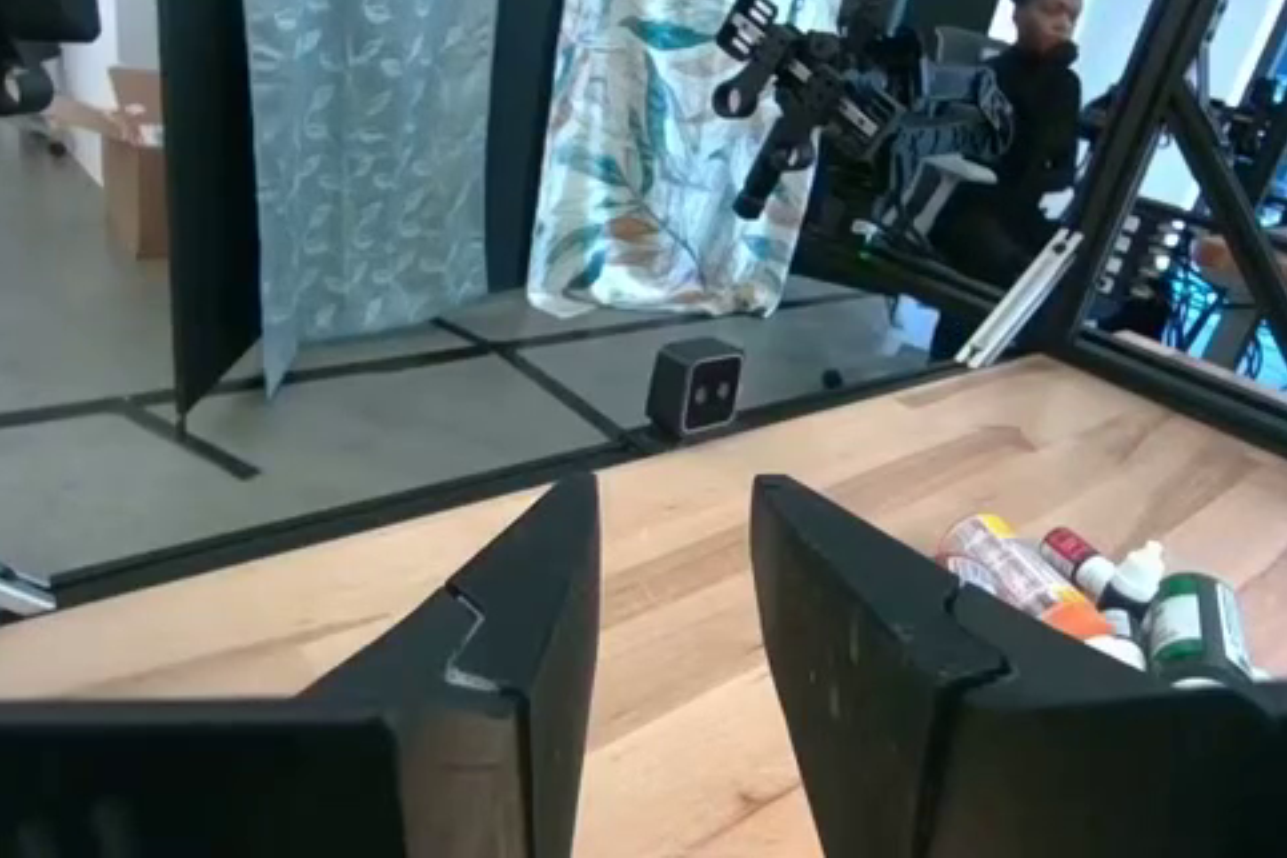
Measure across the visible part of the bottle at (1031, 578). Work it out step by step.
True size ≈ 7.6 cm
Edges: (954, 528), (1110, 629)
Size in pixels = √((1110 - 954)² + (629 - 528)²) = 186 px
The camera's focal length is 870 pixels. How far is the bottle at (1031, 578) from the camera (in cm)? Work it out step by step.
Depth = focal length · true size / size in pixels = 870 · 7.6 / 186 = 35.5 cm
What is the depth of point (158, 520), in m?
1.471
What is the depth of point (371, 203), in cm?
186.7
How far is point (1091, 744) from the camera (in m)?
0.047
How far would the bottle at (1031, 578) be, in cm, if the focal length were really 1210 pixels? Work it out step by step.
Depth = focal length · true size / size in pixels = 1210 · 7.6 / 186 = 49.4 cm
